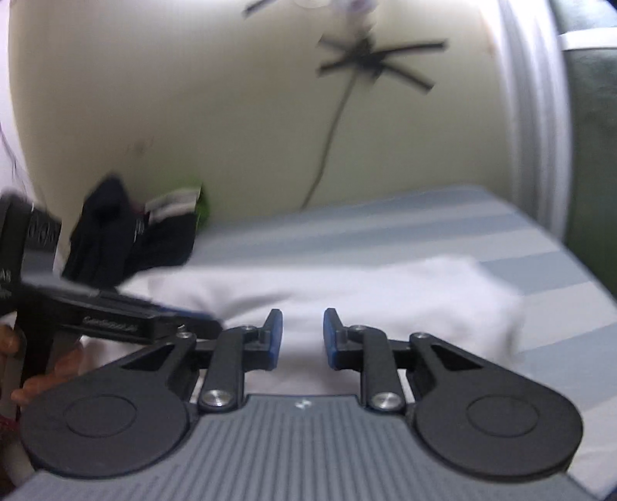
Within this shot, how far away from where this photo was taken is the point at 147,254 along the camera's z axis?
0.457 meters

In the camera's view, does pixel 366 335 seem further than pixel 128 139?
No

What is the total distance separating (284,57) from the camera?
1.575 ft

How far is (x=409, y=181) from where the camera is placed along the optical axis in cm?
59.9

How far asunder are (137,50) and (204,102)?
25.6cm

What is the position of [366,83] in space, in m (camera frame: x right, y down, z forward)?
(0.112, -0.371, 0.506)

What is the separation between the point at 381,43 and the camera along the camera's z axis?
0.453 m

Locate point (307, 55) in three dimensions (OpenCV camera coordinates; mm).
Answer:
(-12, -424, 478)

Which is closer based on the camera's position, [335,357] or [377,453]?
[377,453]

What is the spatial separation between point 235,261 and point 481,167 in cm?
57.4

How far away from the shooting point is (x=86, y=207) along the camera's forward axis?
41.7 centimetres

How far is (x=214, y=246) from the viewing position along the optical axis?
498mm

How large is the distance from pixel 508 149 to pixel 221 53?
679mm

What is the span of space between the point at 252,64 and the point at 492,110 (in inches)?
21.19

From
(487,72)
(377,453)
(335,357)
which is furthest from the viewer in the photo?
(487,72)

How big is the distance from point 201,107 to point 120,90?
0.259 metres

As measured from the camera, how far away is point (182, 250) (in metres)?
0.472

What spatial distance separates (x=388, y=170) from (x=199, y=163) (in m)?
0.426

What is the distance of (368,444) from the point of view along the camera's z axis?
0.045 m

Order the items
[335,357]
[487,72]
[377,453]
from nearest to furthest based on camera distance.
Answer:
1. [377,453]
2. [335,357]
3. [487,72]

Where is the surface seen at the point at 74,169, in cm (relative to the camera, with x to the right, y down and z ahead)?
(-72.2, -28.0, 60.7)

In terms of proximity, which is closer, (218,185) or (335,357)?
(335,357)

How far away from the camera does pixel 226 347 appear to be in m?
0.084
